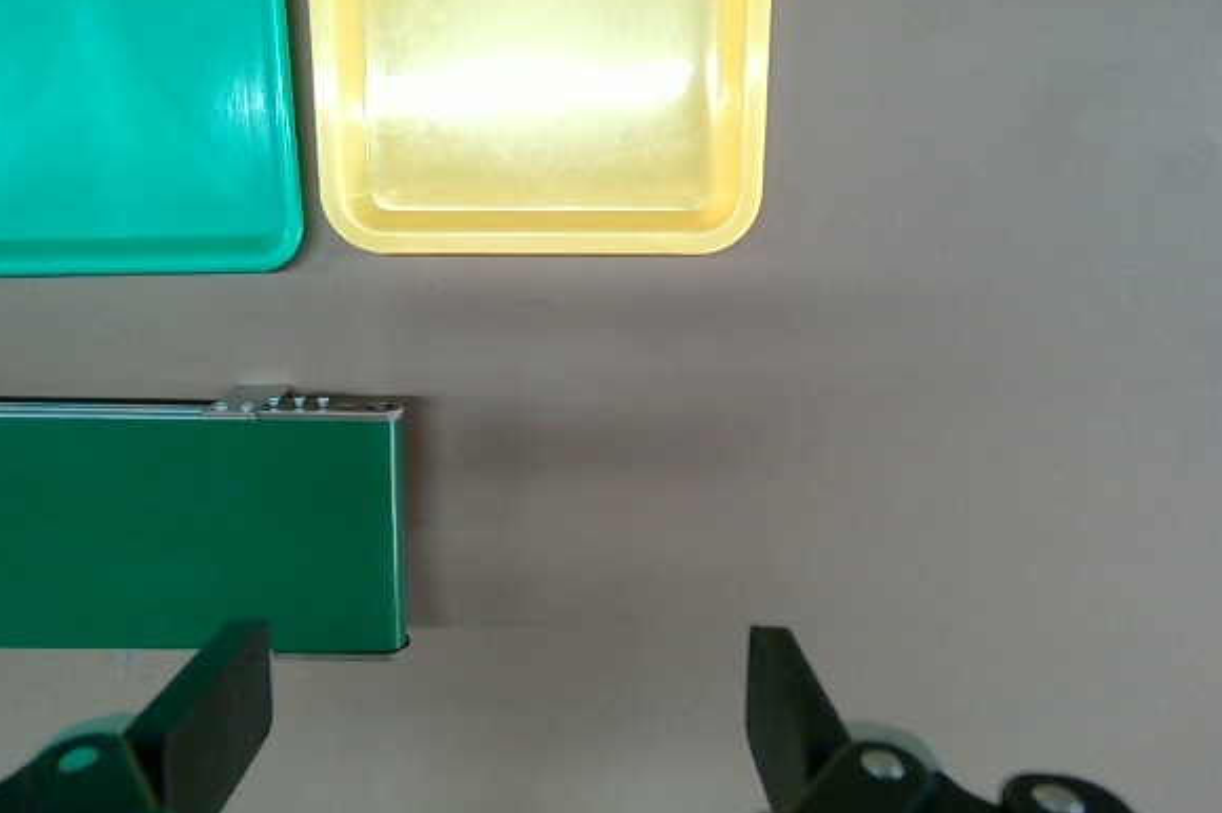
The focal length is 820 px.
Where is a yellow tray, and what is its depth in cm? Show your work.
Pixel: (544, 9)
Edge pixels: (312, 47), (765, 47)
Span in pixels = 765 - 312 = 453 px
Physical span ~ 26.4 cm
Distance from the camera = focal length * physical span / span in pixels = 820 * 26.4 / 453 = 47.8 cm
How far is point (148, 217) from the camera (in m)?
0.514
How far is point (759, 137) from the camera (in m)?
0.484
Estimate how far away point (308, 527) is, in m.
0.488
